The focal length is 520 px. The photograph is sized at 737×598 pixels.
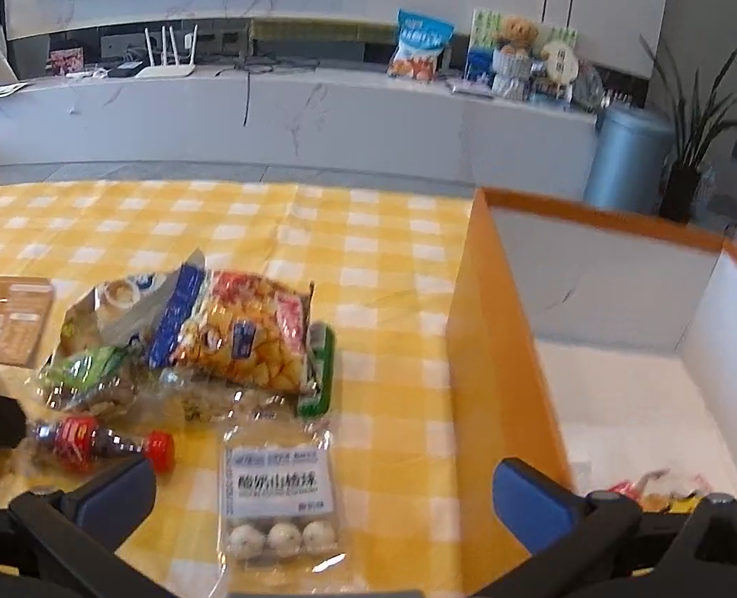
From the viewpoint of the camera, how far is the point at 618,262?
1.163ft

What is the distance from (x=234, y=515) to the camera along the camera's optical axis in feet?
0.747

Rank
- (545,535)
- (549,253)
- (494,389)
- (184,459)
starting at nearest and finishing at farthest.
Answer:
(545,535), (494,389), (184,459), (549,253)

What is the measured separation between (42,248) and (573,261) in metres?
0.468

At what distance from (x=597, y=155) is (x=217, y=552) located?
1.714 m

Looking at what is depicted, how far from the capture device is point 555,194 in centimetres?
174.3

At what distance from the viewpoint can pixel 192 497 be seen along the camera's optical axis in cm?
25.1

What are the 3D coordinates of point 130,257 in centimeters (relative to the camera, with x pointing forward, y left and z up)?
(43.8, 21.1, 3.9)

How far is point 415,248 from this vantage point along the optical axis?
0.496 m

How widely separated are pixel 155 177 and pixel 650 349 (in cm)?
158.4

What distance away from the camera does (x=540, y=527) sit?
0.102 metres

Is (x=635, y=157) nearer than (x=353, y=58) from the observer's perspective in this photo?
Yes

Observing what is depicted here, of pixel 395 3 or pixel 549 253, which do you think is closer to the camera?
pixel 549 253

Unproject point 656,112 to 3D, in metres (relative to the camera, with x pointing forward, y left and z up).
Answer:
(1.783, -1.149, 0.750)

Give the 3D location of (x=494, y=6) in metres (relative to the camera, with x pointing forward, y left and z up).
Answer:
(1.634, -0.461, 1.039)

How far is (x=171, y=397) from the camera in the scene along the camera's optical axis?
0.931 ft

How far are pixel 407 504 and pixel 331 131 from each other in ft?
5.087

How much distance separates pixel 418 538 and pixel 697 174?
1989 millimetres

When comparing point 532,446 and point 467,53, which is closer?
point 532,446

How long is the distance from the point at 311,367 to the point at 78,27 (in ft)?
6.784

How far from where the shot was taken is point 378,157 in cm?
171.4

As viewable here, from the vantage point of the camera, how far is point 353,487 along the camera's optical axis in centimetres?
27.2

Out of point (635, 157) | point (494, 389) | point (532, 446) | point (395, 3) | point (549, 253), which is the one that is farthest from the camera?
point (395, 3)
